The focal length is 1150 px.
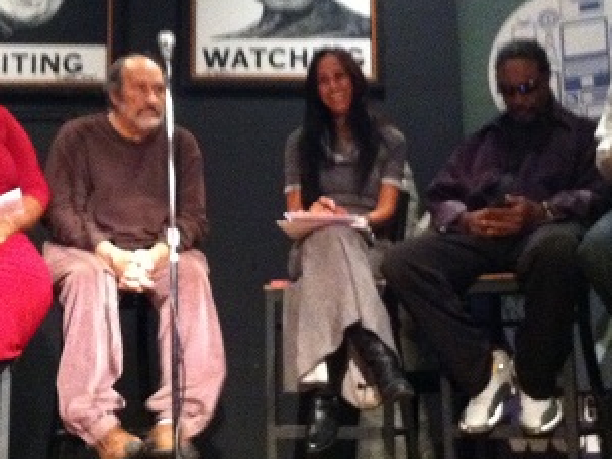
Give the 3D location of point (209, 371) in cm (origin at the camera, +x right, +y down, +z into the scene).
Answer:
(-28, 41, 338)

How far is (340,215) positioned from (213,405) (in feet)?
2.26

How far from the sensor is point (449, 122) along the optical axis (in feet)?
16.8

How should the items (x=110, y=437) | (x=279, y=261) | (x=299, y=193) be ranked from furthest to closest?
1. (x=279, y=261)
2. (x=299, y=193)
3. (x=110, y=437)

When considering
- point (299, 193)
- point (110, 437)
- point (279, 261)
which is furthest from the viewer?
point (279, 261)

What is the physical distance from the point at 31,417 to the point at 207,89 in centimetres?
157

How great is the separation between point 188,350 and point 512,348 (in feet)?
3.95

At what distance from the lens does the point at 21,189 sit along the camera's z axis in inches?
141

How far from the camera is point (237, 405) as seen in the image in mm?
4866

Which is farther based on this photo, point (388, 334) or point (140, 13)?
point (140, 13)

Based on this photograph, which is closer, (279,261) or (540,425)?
(540,425)

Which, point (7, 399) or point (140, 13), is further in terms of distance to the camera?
point (140, 13)

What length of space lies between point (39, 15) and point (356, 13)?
138cm

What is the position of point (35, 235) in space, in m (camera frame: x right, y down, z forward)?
(-1.16, 0.03, 4.91)

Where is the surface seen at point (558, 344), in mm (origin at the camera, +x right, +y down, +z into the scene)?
(724, 330, 3384)

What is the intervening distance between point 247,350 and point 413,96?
4.36ft

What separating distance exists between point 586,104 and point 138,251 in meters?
1.83

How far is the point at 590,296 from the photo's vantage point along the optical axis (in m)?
4.10

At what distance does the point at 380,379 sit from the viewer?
11.3 feet

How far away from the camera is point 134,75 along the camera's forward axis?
3.72 meters

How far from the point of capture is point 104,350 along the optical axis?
3253 millimetres

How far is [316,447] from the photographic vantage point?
3.44m

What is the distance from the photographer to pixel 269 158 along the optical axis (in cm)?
501
